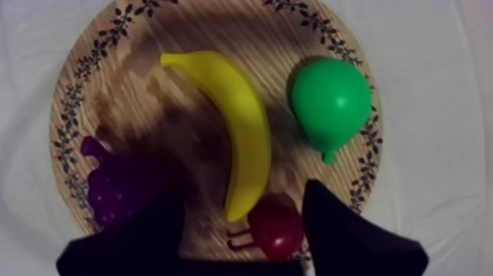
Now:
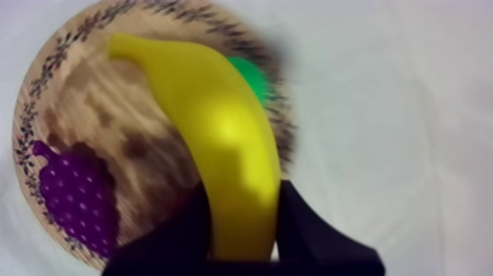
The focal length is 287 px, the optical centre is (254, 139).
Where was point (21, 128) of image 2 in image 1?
[62, 116]
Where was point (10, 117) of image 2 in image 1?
[49, 101]
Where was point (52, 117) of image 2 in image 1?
[104, 105]
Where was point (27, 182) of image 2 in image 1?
[67, 181]
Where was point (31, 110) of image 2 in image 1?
[77, 94]
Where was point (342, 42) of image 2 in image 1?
[427, 53]
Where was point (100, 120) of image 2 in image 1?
[166, 112]
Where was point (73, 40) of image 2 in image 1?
[135, 13]
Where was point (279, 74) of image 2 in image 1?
[370, 81]
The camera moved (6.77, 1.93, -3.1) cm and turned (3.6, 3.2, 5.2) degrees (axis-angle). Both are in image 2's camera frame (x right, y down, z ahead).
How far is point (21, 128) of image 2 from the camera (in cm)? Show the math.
In image 1: (62, 116)
Lens distortion: too large to triangulate
Depth ≈ 22.5 cm
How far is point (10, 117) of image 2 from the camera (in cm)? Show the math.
In image 1: (49, 101)
Lens distortion: too large to triangulate
Depth ≈ 22.5 cm
